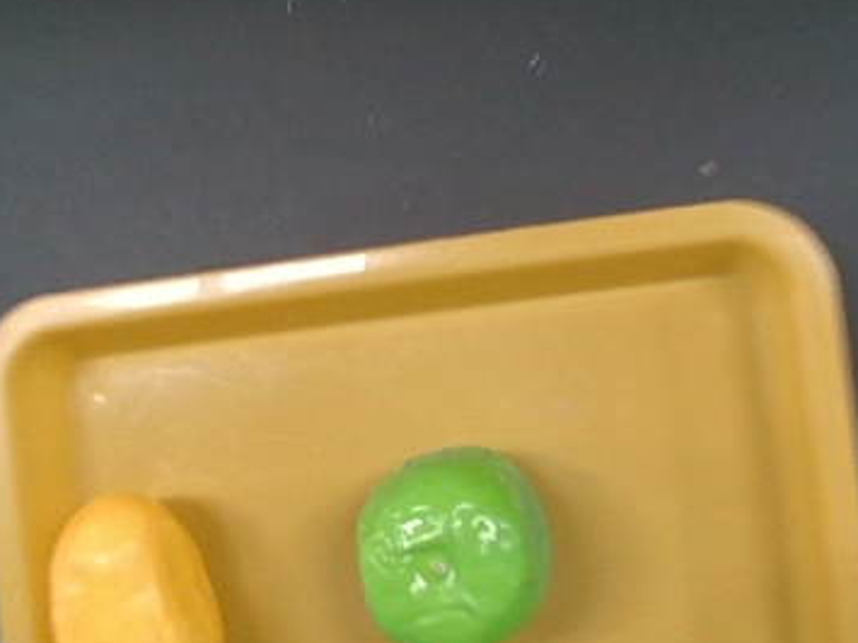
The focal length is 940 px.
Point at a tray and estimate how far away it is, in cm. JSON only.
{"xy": [392, 271], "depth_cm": 35.5}
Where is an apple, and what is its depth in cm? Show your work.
Pixel: (455, 549)
Edge pixels: (364, 583), (548, 522)
Size in pixels = √((548 - 364)² + (583 - 522)²) = 194 px
Real size ≈ 6.6 cm
Distance = focal length × real size / size in pixels = 940 × 6.6 / 194 = 32.0 cm
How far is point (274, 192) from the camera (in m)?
0.383
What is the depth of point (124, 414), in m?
0.388
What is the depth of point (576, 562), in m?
0.369
